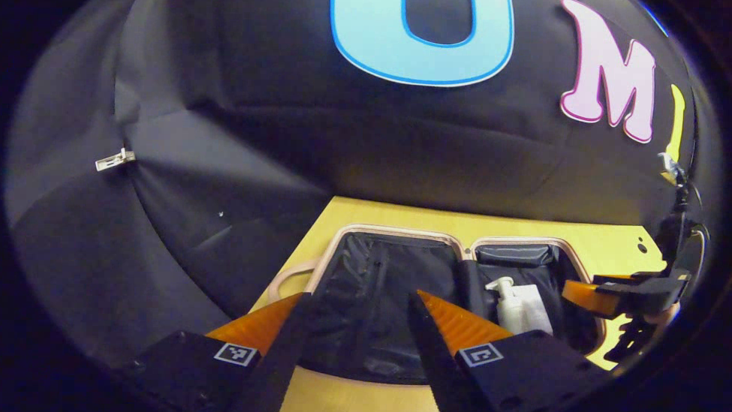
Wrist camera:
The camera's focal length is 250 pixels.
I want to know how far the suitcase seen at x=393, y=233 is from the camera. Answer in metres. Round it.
0.45m
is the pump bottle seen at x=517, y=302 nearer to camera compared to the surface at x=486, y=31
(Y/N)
N
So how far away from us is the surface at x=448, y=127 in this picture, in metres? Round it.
0.38m
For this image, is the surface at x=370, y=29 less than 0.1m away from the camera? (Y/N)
N
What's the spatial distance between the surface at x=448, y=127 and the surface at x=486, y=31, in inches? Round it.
8in
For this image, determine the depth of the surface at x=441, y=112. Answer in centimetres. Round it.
36cm
